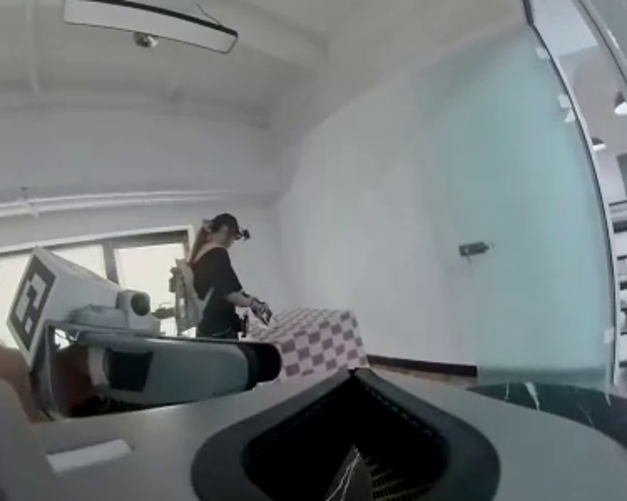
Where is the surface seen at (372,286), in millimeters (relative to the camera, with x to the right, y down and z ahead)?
(533, 335, 2256)

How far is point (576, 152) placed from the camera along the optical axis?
0.935 meters

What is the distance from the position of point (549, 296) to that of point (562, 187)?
2.287 feet

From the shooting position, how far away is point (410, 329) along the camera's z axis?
1983mm

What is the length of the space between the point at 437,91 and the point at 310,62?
1559 millimetres

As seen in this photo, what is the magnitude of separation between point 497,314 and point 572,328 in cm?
51.9

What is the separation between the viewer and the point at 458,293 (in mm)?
1624

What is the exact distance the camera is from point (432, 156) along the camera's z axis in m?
1.659

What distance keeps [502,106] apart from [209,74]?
9.452ft

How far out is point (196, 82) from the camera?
250.2cm

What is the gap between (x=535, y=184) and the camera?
115.0 centimetres

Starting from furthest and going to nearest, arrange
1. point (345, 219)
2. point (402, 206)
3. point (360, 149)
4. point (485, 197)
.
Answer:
point (345, 219) > point (360, 149) > point (402, 206) > point (485, 197)

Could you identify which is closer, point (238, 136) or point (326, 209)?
point (326, 209)

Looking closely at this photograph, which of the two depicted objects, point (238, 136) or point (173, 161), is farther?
point (238, 136)

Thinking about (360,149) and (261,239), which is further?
(261,239)

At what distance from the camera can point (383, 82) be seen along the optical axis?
190.2 cm

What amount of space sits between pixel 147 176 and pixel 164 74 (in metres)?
1.114

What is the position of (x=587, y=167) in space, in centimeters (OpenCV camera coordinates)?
(157.1, -49.6, 89.7)

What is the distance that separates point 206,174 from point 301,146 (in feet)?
3.710

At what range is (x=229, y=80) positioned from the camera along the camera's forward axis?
2.620m

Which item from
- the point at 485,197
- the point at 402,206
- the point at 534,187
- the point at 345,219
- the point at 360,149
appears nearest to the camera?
the point at 534,187

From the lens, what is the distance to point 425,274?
1.826 meters

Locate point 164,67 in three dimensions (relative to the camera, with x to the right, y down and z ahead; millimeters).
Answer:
(-1630, -1872, 2162)
